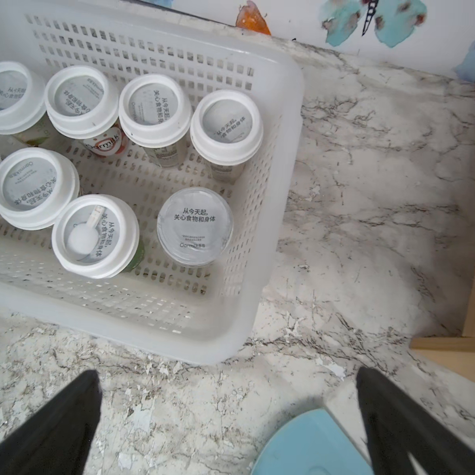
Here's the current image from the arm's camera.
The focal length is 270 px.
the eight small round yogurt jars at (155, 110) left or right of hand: Left
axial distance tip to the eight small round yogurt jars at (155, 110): 21.9 centimeters
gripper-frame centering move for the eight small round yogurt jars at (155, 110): 6.7 centimeters left, 7.4 centimeters up
